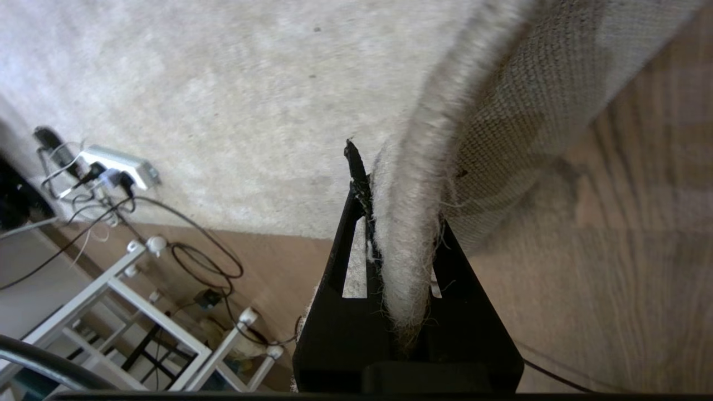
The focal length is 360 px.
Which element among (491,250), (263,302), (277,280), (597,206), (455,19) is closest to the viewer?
(455,19)

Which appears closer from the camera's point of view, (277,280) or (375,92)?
(375,92)

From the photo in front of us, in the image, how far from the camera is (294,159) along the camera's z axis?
0.482 metres

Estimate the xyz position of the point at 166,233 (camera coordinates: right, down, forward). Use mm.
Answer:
(-504, 66, 954)

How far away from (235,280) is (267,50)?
69.7cm

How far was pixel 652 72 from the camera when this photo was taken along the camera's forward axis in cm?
24.5

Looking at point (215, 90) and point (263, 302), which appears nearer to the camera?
point (215, 90)

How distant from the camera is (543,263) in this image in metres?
0.402

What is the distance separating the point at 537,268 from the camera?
41.1cm

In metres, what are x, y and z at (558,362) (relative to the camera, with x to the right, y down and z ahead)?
(0.288, 0.221, 0.512)

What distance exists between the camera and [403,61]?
1.038ft

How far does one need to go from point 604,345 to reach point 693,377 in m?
0.092

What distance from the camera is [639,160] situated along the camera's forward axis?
287mm

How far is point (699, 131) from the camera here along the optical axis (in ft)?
0.842

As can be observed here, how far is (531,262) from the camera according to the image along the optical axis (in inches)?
16.07

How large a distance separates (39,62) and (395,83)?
2.398ft

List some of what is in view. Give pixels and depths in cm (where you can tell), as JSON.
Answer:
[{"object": "power strip", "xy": [117, 164], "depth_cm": 72.6}, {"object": "ribbed tan backing", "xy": [528, 111]}]

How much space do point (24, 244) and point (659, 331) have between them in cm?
220.7
